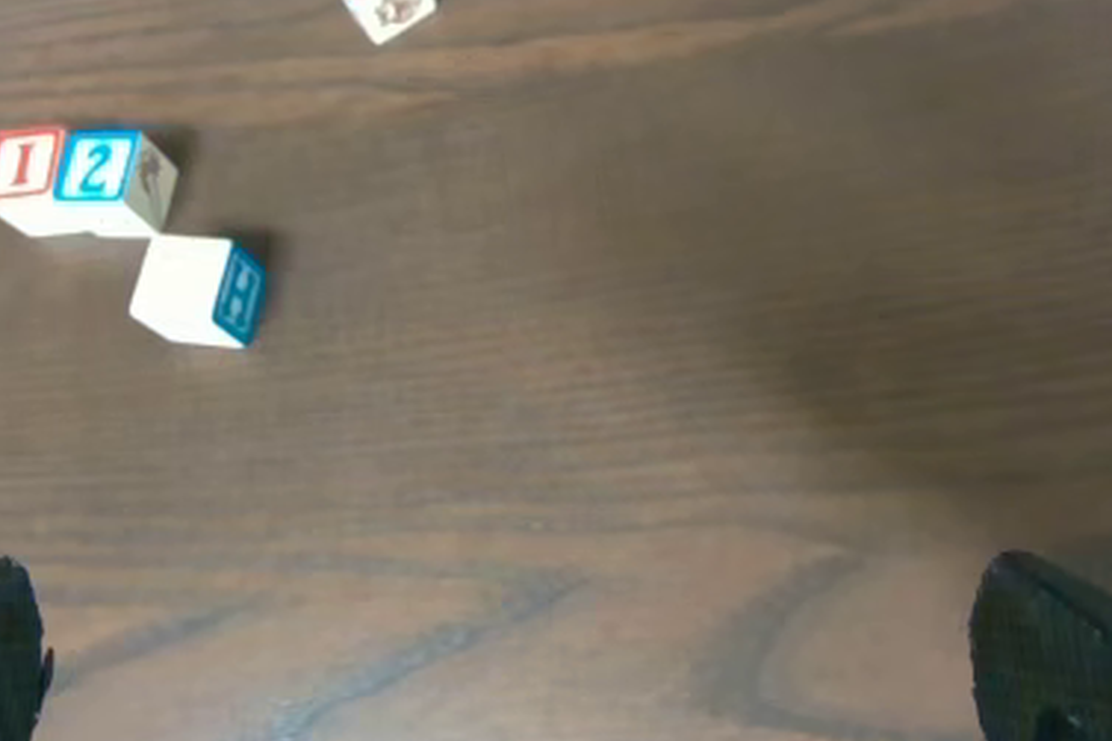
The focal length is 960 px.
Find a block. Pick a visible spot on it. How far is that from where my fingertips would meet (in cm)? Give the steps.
Where the fingertips would meet: pixel (490, 631), depth ≈ 9.5 cm
Block: pixel (196, 302), depth ≈ 31.6 cm
Ahead = object depth - fingertip depth = 31.6 - 9.5 = 22.1 cm
Right of the fingertips ≈ -9.8 cm
Down from the fingertips ≈ -2.7 cm
Distance = √(ahead² + right² + down²) = √(22.1² + (-9.8)² + (-2.7)²) = 24.3 cm
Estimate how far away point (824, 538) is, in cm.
28.0
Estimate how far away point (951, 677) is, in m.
0.26
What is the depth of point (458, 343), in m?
0.33
